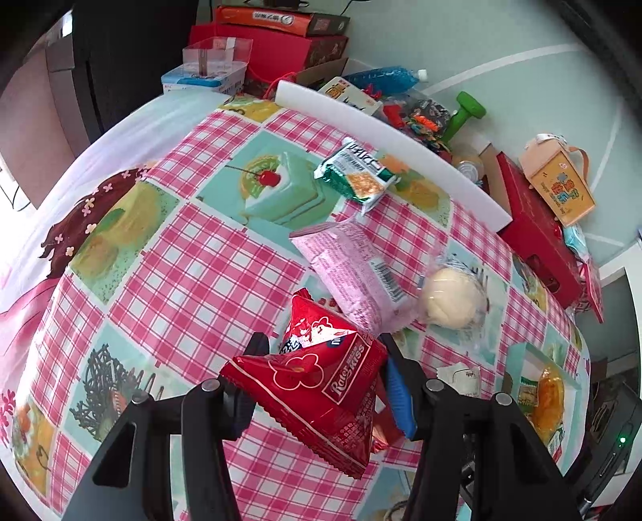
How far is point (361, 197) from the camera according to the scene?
218 millimetres

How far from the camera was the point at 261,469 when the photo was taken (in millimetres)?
131

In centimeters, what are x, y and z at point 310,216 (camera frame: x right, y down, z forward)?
(-0.8, -5.4, 22.2)

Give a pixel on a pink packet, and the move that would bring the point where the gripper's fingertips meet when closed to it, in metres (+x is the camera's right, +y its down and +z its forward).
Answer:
[349,269], offset (0.021, -0.039, 0.045)

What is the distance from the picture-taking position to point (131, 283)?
0.508 ft

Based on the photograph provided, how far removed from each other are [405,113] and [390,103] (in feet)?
0.119

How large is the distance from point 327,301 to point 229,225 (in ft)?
0.342

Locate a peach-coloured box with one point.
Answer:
[558,180]

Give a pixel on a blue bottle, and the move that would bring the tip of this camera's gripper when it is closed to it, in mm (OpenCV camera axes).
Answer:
(381, 78), offset (129, -448, 251)

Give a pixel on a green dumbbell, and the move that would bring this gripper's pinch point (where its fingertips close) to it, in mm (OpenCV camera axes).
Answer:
(466, 112), offset (321, -393, 252)

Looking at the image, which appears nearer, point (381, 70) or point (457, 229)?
point (457, 229)

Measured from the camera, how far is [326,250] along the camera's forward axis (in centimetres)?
17.9

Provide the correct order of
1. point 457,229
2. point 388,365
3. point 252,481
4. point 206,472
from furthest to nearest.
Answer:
point 457,229, point 252,481, point 388,365, point 206,472

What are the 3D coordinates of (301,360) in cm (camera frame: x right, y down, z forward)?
(-0.6, 2.7, 7.6)

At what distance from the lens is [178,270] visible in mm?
171

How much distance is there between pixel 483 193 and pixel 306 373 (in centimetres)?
35.7

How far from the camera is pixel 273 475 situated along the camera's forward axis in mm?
131

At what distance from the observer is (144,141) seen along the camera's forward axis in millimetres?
203

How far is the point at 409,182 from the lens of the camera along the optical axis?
0.879ft

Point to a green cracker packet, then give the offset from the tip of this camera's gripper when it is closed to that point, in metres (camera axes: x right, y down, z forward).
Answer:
(357, 172), offset (0.036, -0.133, 0.089)

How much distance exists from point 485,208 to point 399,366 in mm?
336

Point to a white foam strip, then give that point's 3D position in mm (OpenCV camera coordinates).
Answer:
(393, 132), at (98, -190, 279)

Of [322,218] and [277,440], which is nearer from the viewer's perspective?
[277,440]
